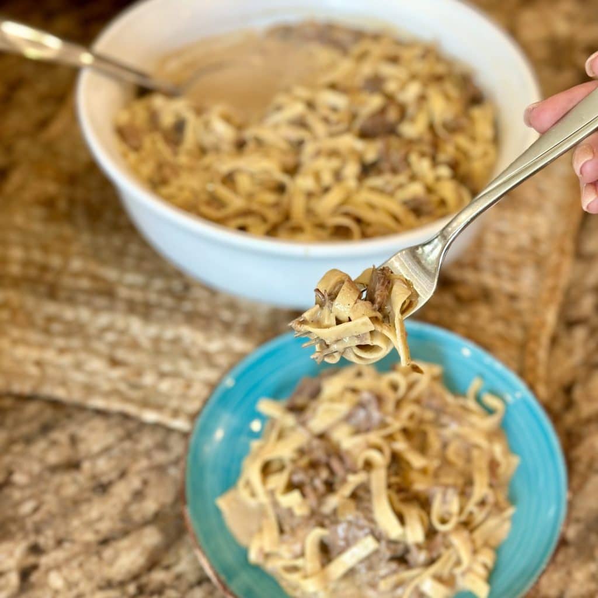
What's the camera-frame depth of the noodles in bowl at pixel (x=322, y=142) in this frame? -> 66.0 cm.
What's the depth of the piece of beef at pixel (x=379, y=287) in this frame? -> 49.9 cm.
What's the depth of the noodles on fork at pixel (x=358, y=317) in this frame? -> 48.6 cm.
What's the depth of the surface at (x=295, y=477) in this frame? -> 56.4 cm.
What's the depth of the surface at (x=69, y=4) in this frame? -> 90.6 cm.
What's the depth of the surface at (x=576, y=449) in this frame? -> 60.3 cm.
